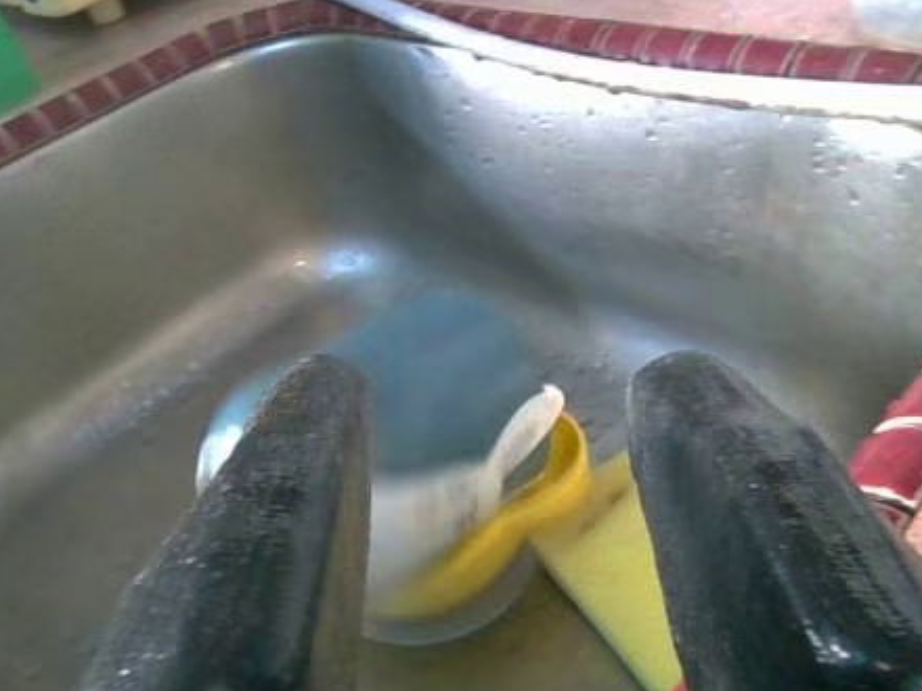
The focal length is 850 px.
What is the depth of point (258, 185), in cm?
47.9
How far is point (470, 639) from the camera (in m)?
0.316
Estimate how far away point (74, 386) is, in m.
0.444
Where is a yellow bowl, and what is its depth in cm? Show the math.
Pixel: (554, 497)
Edges: (423, 617), (587, 447)
Size in the image = sqrt((587 - 423)^2 + (617 - 447)^2) = 236 px
Actual size: about 8.6 cm
Distance from the camera = focal length * actual size / size in the image = 850 * 8.6 / 236 = 31.0 cm
